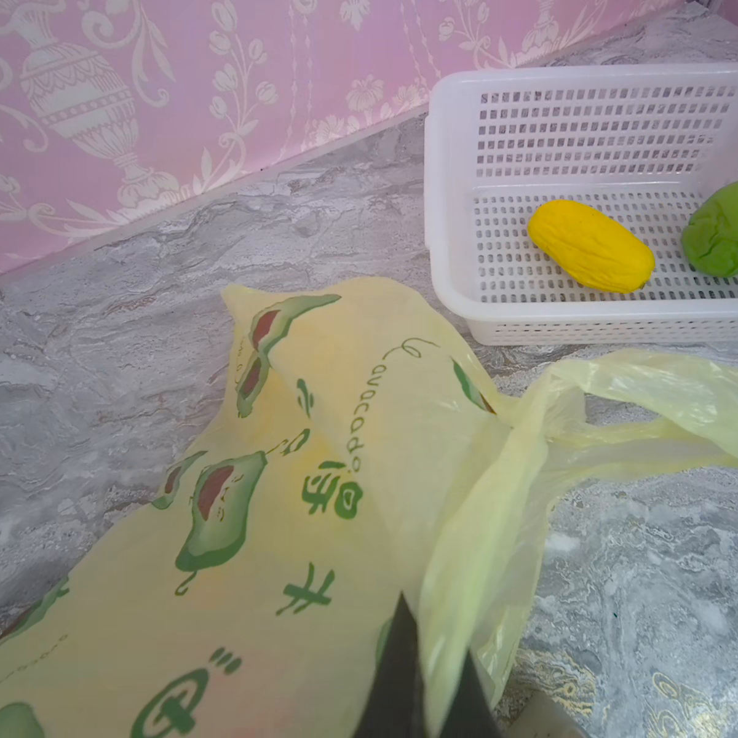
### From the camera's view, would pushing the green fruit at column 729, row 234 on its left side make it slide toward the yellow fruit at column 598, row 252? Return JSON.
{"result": "no"}

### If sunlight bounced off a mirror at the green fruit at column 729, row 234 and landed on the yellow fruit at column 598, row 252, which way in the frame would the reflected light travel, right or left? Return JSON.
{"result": "left"}

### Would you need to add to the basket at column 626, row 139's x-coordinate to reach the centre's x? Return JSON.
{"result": "no"}

